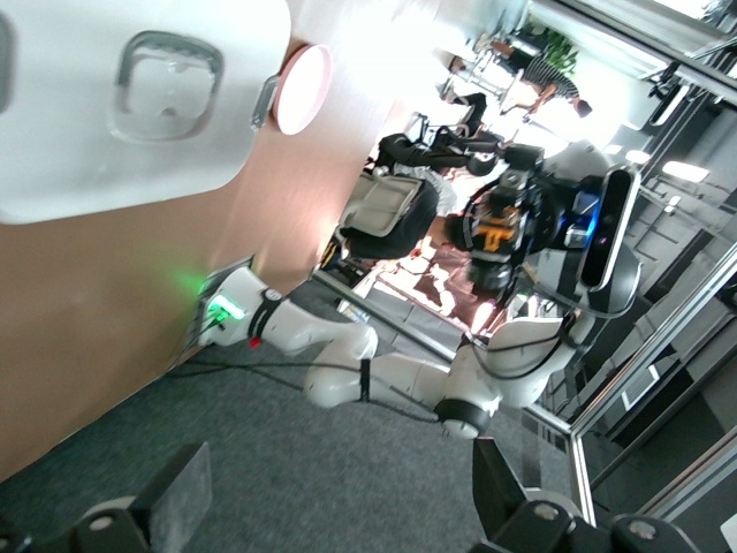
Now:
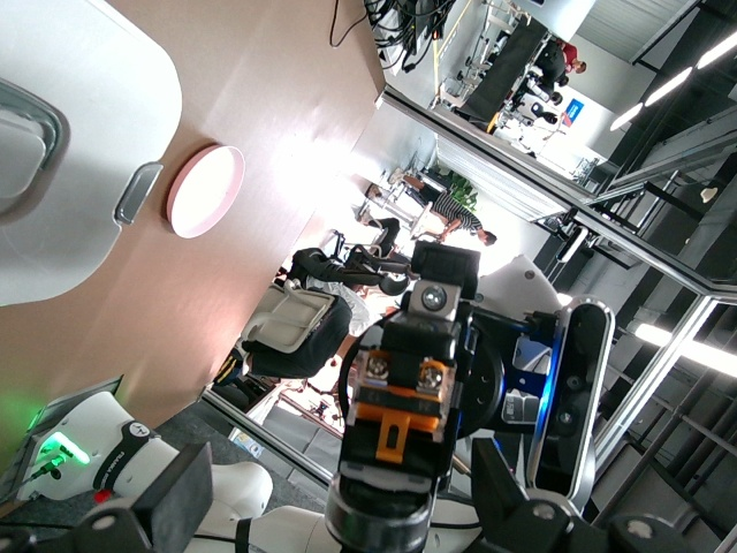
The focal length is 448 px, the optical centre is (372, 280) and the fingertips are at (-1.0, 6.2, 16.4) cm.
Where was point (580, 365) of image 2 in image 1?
[613, 208]
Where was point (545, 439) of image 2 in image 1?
[588, 254]
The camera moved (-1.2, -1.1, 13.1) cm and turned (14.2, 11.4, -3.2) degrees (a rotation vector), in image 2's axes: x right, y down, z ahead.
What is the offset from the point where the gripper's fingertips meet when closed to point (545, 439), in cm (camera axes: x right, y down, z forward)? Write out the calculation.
In image 1: (588, 254)
Lens distortion: small
With the camera's turn undone = (588, 254) rotated by (-14.2, -11.4, 3.2) degrees = (487, 373)
Parallax in y = 373 - 439 = -66 px
Pixels from centre = 373 - 280 = 93 px
Depth = (focal length * move down - pixels from centre * move ahead) / parallax = (448 * (-1.1) - 93 * 13.1) / (-66) = (-492.8 - 1218.3) / (-66) = -1711.1 / (-66) = 25.9 cm
Right of the camera = (x - centre x) * depth / focal length = (545 - 372) * 25.9 / 448 = 10.0 cm
Down from the camera = (y - centre y) * depth / focal length = (439 - 280) * 25.9 / 448 = 9.2 cm
From the fingertips = (right, down, depth) - fingertips = (10.0, 9.2, 25.9) - (-1.0, 6.2, 16.4) = (11.0, 3.0, 9.5) cm
Between the fingers? no
